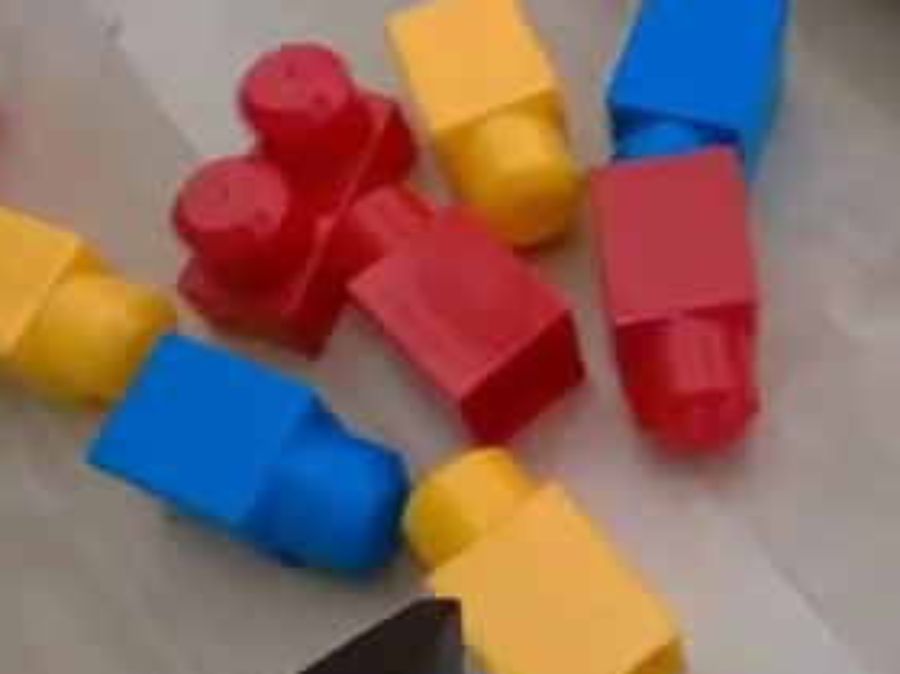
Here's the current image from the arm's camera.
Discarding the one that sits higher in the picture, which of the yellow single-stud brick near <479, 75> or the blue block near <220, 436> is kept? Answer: the blue block
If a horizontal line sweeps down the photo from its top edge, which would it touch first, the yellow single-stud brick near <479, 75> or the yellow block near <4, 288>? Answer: the yellow single-stud brick
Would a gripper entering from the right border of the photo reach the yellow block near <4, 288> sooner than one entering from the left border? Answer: no
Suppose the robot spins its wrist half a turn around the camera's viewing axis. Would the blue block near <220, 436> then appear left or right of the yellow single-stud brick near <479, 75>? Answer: right
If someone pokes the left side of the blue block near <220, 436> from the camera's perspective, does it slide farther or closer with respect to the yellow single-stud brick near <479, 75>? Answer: closer
